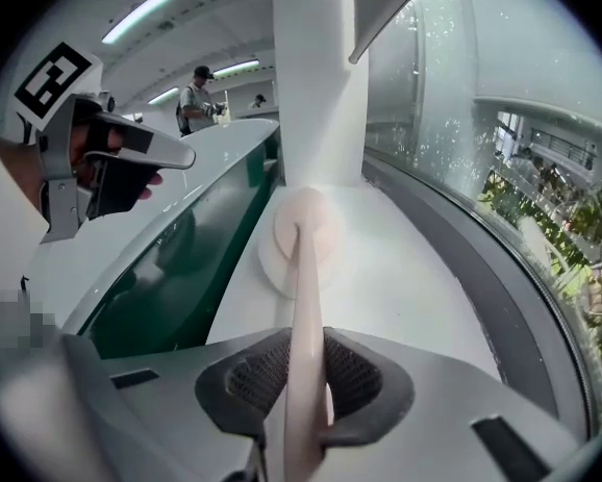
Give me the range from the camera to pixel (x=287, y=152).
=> The depth is 35.9 centimetres.
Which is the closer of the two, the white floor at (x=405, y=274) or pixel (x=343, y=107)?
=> It's the white floor at (x=405, y=274).
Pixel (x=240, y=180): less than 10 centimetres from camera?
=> no
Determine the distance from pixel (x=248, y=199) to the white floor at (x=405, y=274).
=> Around 26.3 centimetres.
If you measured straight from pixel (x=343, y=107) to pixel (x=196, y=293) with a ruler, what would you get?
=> 43.7 centimetres or so.
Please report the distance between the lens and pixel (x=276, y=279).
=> 13.6 centimetres from the camera.
